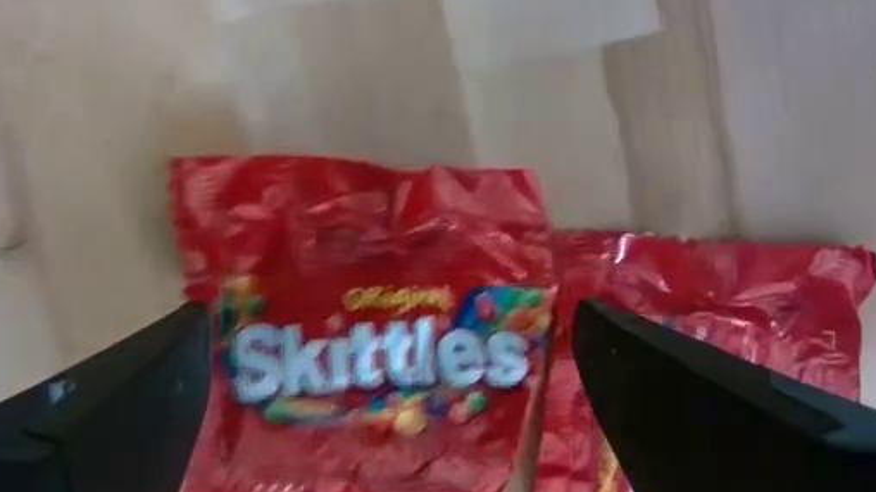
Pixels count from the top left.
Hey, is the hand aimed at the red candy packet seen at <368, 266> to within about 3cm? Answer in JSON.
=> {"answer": true}
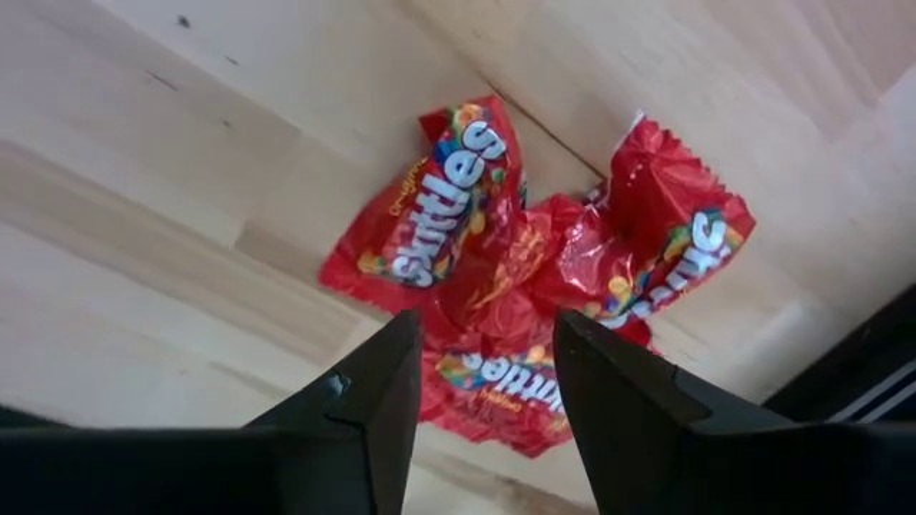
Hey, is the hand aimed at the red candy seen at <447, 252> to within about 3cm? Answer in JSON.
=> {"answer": true}
